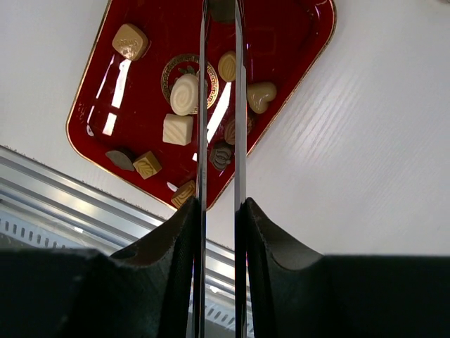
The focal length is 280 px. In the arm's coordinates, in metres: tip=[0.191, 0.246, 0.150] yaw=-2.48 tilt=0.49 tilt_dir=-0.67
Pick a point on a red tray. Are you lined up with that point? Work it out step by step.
Red tray: pixel (290, 32)
Spot straight below the gripper: (227, 177)
Error right in the picture ≈ 0.040 m
Error up in the picture ≈ 0.092 m
Picture right, in the arm's axes = (cos(yaw), sin(yaw)) = (cos(-2.48), sin(-2.48)) = (-0.789, -0.614)
Picture up, in the arm's axes = (-sin(yaw), cos(yaw)) = (0.614, -0.789)
Move = error right × picture right + error up × picture up = 0.040 × (-0.789, -0.614) + 0.092 × (0.614, -0.789) = (0.025, -0.097) m
Target = tip + move = (0.191, 0.246) + (0.025, -0.097) = (0.216, 0.149) m
Distance to move = √(0.025² + (-0.097)²) = 0.100 m
Lined up (within 0.02 m)? 0.100 ≥ 0.02, so no
